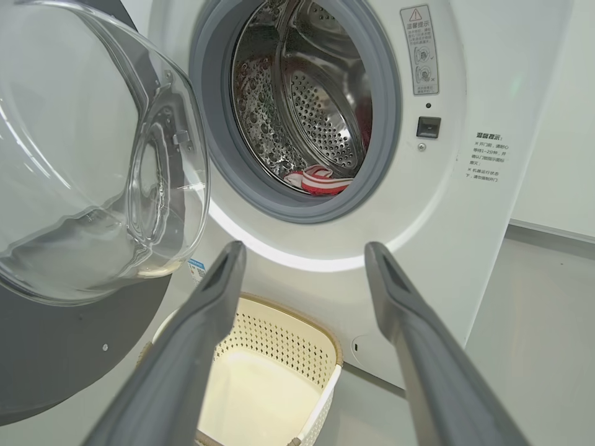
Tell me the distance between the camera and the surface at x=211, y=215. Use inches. 21.9
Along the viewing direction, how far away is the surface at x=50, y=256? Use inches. 9.0
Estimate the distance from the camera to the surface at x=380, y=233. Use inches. 16.1
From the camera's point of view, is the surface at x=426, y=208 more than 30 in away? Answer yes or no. no
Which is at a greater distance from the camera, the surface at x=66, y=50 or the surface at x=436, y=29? surface at x=436, y=29
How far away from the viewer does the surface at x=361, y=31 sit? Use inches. 12.3
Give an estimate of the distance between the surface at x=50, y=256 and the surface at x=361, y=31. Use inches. 13.5
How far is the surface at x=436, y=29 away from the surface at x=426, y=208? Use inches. 6.9
